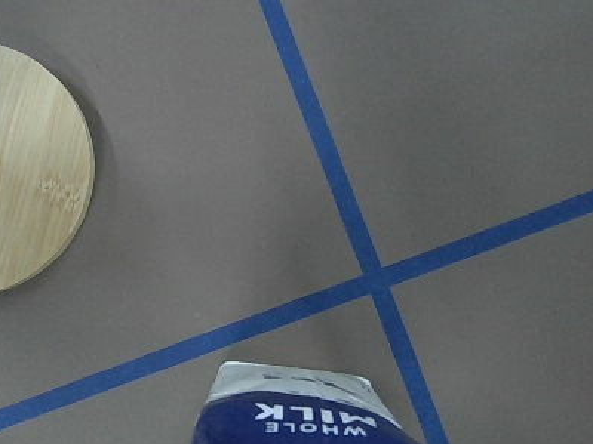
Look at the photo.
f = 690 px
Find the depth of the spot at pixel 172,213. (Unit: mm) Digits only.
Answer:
343
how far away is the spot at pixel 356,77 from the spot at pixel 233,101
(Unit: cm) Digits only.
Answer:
6
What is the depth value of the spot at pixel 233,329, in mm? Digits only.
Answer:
340
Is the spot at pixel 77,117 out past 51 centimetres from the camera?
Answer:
no
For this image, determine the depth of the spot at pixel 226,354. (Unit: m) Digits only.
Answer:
0.34
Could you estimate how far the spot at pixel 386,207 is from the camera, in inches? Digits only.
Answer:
14
